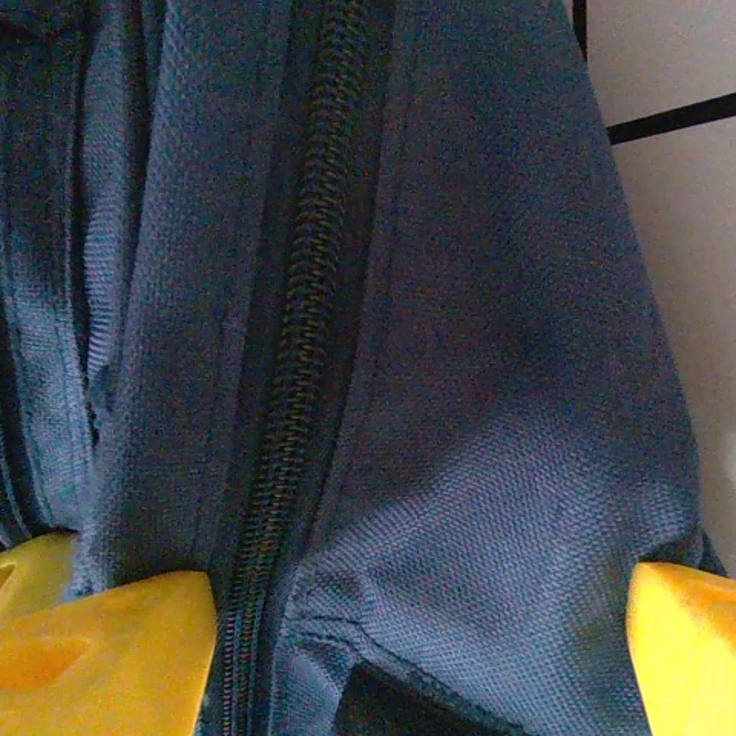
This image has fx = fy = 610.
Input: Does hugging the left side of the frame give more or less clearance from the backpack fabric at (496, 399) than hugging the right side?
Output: more
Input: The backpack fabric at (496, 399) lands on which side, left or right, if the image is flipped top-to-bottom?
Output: right
